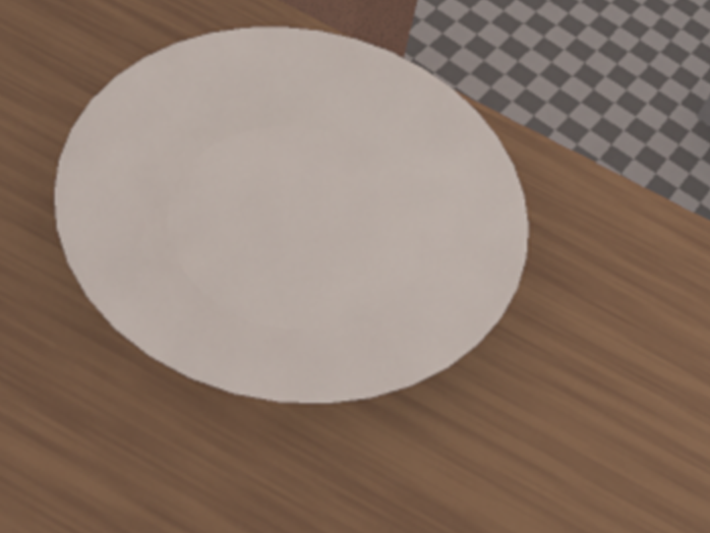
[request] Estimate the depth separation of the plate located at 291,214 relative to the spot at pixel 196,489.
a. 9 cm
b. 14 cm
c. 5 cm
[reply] c. 5 cm
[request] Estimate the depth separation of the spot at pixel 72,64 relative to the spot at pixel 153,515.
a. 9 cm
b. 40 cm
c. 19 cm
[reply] a. 9 cm
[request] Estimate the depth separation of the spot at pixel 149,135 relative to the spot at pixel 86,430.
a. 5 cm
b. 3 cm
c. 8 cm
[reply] a. 5 cm
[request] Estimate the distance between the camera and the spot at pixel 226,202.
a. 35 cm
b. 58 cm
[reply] a. 35 cm
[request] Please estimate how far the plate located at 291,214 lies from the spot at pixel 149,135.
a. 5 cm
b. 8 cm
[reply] a. 5 cm
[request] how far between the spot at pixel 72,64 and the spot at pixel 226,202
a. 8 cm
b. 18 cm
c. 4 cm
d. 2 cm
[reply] a. 8 cm
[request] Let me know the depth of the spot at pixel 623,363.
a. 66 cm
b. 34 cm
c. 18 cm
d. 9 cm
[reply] b. 34 cm
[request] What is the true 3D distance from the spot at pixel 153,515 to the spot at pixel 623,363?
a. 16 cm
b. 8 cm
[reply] a. 16 cm
